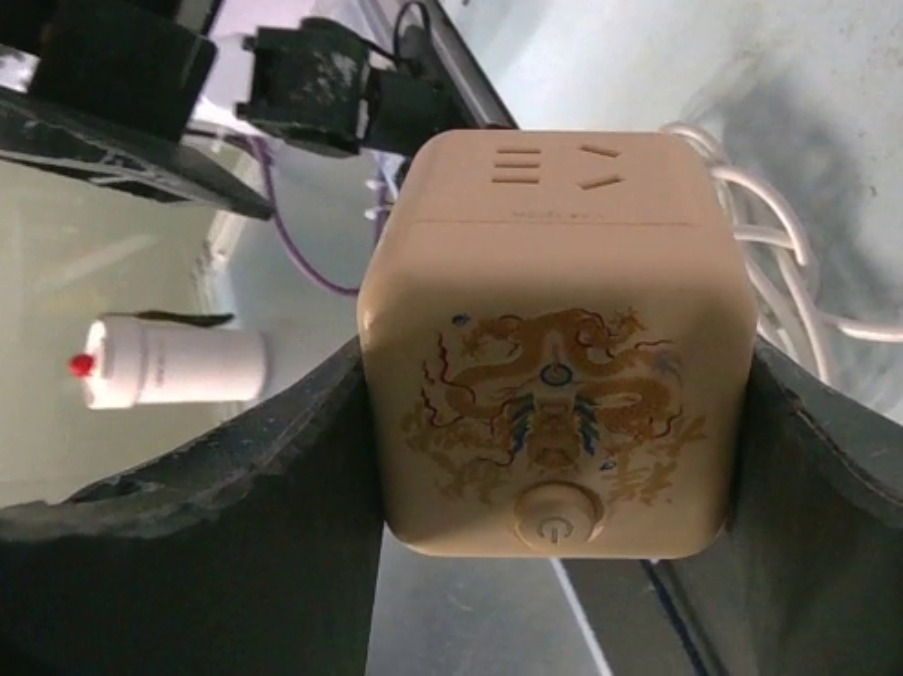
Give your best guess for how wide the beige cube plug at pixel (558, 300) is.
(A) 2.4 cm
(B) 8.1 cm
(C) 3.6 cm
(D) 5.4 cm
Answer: (D)
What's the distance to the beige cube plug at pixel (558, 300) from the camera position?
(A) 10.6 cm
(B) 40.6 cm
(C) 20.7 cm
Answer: (A)
